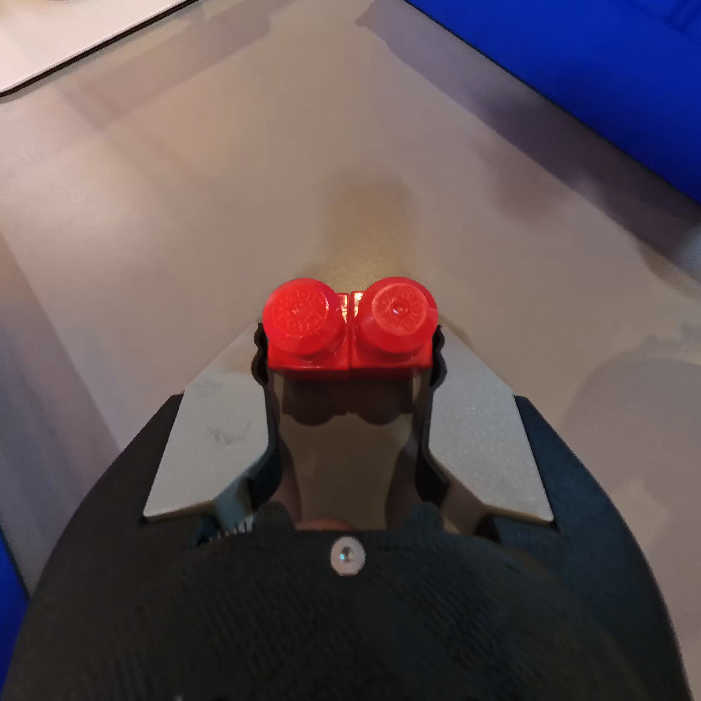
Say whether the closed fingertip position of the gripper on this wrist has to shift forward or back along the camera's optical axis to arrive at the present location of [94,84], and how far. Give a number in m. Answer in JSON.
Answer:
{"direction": "forward", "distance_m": 0.036}

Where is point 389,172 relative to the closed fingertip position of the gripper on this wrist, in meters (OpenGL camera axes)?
(0.023, 0.092, -0.023)

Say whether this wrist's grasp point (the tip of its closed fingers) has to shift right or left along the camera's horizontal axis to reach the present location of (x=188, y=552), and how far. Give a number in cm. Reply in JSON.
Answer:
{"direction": "left", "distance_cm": 2.9}

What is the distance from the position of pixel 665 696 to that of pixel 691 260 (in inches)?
8.40

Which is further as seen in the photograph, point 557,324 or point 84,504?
point 557,324

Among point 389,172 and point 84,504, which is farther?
point 389,172

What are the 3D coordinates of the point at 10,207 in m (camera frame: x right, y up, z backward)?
(-0.195, 0.082, -0.169)

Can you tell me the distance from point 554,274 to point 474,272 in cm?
4.4

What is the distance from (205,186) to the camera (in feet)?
0.567

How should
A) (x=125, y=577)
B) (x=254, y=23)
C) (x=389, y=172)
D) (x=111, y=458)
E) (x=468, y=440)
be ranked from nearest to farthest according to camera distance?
(x=125, y=577), (x=468, y=440), (x=111, y=458), (x=389, y=172), (x=254, y=23)

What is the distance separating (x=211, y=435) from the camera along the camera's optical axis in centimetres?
7.6

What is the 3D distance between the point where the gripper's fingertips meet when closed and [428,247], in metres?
0.063

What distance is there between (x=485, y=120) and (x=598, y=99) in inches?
2.46

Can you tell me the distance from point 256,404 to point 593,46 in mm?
249

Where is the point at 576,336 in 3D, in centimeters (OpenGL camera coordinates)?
(11.7, 0.7, -15.3)

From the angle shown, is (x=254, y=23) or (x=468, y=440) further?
(x=254, y=23)

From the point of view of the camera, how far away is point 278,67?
0.633 ft

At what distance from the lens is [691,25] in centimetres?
13.1

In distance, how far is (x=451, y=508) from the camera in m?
0.068

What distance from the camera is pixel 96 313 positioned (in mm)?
155

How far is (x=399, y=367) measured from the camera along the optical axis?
11.4cm

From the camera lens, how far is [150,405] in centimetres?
14.4

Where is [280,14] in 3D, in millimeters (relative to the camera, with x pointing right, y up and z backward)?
(-48, 233, -204)

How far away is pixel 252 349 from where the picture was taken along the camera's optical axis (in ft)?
0.356

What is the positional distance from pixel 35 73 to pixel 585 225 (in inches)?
13.74

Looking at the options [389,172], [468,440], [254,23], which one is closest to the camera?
[468,440]

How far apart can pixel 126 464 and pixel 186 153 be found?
0.617 feet
